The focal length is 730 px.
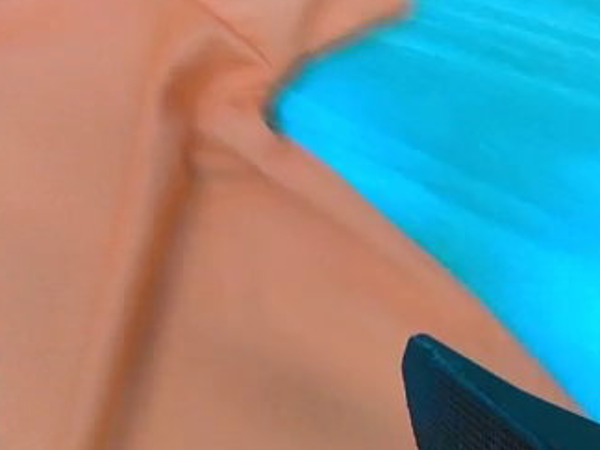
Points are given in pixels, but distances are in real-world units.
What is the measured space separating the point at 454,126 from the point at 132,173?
12.3 cm

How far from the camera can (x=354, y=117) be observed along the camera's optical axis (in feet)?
0.895

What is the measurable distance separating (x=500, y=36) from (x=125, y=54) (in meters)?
0.141

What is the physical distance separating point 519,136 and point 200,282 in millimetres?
127

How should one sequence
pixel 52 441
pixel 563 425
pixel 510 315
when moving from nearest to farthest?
1. pixel 563 425
2. pixel 510 315
3. pixel 52 441

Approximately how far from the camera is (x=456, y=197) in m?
0.267

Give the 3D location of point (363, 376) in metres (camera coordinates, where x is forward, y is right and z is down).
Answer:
(0.270, 0.023, 0.056)

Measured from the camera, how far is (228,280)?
0.912 feet

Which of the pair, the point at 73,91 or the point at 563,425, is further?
the point at 73,91

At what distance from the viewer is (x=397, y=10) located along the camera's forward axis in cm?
27.2

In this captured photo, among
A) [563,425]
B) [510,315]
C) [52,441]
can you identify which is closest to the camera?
[563,425]

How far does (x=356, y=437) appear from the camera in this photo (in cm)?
27.0

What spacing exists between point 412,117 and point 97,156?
123 mm

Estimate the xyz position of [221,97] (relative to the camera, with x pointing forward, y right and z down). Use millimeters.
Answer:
(280, -31, -49)

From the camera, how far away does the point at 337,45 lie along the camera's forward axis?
27.4cm

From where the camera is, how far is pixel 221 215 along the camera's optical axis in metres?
0.279

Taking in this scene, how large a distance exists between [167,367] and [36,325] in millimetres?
59

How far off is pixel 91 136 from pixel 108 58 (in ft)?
0.104

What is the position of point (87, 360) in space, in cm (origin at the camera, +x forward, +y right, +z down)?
(28.5, -8.6, 5.5)

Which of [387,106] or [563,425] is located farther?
[387,106]

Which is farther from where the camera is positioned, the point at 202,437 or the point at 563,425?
the point at 202,437

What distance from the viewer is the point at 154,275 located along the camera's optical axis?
0.282 metres

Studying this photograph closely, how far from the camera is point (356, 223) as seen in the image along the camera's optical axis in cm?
27.2
